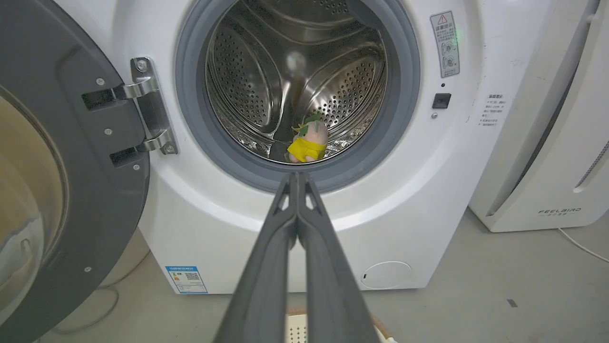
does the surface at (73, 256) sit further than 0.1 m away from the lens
yep

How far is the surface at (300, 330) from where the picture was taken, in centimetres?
About 42.5 cm.

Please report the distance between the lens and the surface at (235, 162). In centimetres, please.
Its depth is about 38.7 cm.

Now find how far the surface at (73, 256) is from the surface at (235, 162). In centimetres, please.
Around 24.4 cm.

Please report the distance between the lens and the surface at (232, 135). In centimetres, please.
That's 47.0 cm.

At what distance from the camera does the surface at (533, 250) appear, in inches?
The depth is 26.5 in.

